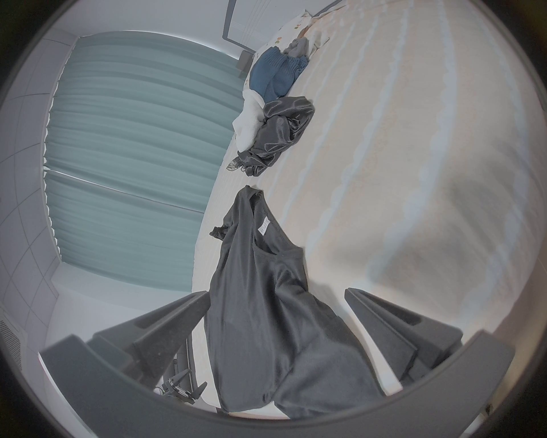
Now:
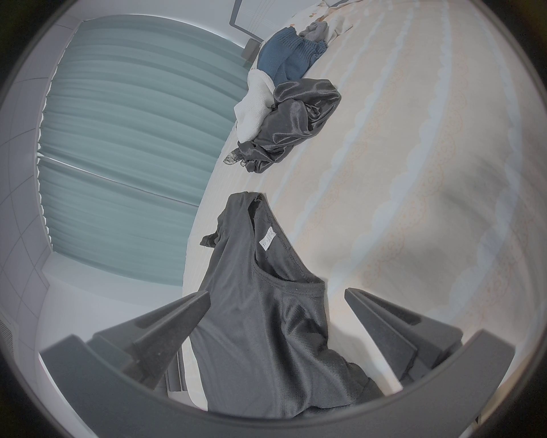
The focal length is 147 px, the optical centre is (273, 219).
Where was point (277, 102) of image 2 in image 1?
[266, 117]
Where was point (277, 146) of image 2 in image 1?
[269, 153]
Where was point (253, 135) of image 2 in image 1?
[250, 145]
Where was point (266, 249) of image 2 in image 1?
[263, 234]
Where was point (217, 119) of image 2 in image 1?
[217, 128]
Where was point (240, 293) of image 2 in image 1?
[244, 274]
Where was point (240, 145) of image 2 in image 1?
[239, 153]
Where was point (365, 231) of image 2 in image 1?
[326, 207]
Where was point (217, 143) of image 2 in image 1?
[218, 151]
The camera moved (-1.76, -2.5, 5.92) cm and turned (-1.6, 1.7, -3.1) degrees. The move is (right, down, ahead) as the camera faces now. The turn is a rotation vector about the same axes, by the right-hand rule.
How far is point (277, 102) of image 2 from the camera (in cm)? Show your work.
Match in image 1: (266, 117)
Lens distortion: too large to triangulate
Estimated depth ≈ 22.0 cm
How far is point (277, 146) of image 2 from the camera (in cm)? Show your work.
Match in image 1: (269, 153)
Lens distortion: small
Corrected for the turn = (269, 153) rotated by (1.6, -1.7, 3.1) degrees = (268, 148)
Shift in x = 268 − 277 = -9 px, too small to triangulate
Estimated depth ≈ 23.0 cm
